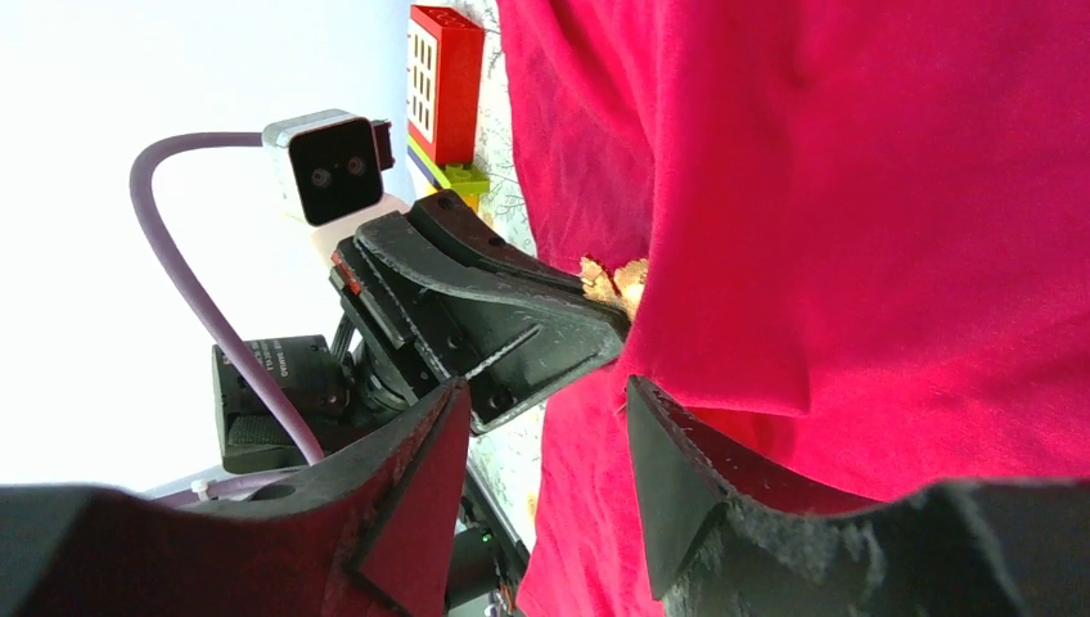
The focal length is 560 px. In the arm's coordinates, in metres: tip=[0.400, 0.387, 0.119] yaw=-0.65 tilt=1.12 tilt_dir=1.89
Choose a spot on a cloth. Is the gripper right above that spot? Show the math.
Cloth: at (827, 151)
Going straight down, the gripper lands at: (794, 317)
Offset right in the picture ≈ -0.001 m
Offset up in the picture ≈ 0.057 m
Picture right, in the arm's axes = (cos(yaw), sin(yaw)) = (cos(-0.65), sin(-0.65)) = (0.796, -0.605)
Picture up, in the arm's axes = (-sin(yaw), cos(yaw)) = (0.605, 0.796)
Move = offset right * picture right + offset up * picture up = -0.001 * (0.796, -0.605) + 0.057 * (0.605, 0.796) = (0.034, 0.046) m
Target = tip + move = (0.400, 0.387) + (0.034, 0.046) = (0.434, 0.433) m
Length of the move = sqrt(0.034^2 + 0.046^2) = 0.057 m
Lined up (within 0.02 m)? 0.057 >= 0.02, so no
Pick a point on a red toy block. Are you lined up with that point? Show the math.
Red toy block: at (444, 35)
Going straight down, the gripper lands at: (794, 317)
Offset right in the picture ≈ -0.271 m
Offset up in the picture ≈ 0.120 m
Picture right, in the arm's axes = (cos(yaw), sin(yaw)) = (cos(-0.65), sin(-0.65)) = (0.796, -0.605)
Picture up, in the arm's axes = (-sin(yaw), cos(yaw)) = (0.605, 0.796)
Move = offset right * picture right + offset up * picture up = -0.271 * (0.796, -0.605) + 0.120 * (0.605, 0.796) = (-0.143, 0.259) m
Target = tip + move = (0.400, 0.387) + (-0.143, 0.259) = (0.257, 0.646) m
Length of the move = sqrt((-0.143)^2 + 0.259^2) = 0.296 m
Lined up (within 0.02 m)? 0.296 >= 0.02, so no
